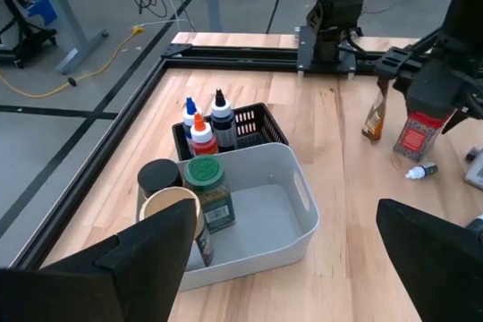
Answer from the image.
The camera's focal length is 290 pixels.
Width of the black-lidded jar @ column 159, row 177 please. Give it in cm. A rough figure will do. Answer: approximately 4 centimeters
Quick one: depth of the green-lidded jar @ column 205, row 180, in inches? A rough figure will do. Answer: approximately 12 inches
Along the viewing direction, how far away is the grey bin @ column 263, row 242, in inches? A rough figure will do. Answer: approximately 15 inches
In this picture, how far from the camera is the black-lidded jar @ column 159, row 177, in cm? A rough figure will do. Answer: approximately 30 centimeters
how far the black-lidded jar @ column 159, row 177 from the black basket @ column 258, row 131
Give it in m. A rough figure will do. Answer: approximately 0.24 meters
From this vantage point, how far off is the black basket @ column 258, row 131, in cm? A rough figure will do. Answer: approximately 51 centimeters
